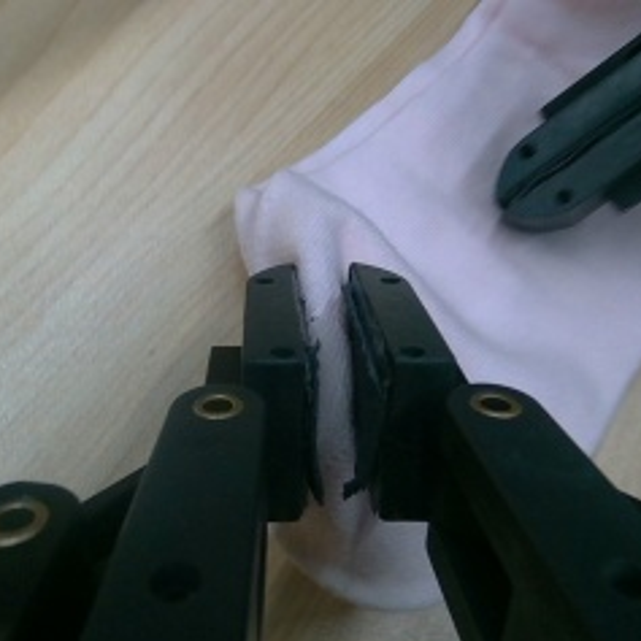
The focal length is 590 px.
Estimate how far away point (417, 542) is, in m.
0.09
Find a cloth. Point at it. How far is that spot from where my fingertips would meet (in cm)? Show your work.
Where the fingertips would meet: pixel (333, 335), depth ≈ 11.2 cm
Cloth: pixel (553, 304), depth ≈ 12.1 cm
Ahead = object depth − fingertip depth = 12.1 − 11.2 = 0.9 cm
Right of the fingertips ≈ 4.6 cm
Down from the fingertips ≈ -0.6 cm
Straight-line distance = √(ahead² + right² + down²) = √(0.9² + 4.6² + (-0.6)²) = 4.7 cm
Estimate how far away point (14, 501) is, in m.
0.06
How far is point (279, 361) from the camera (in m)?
0.08
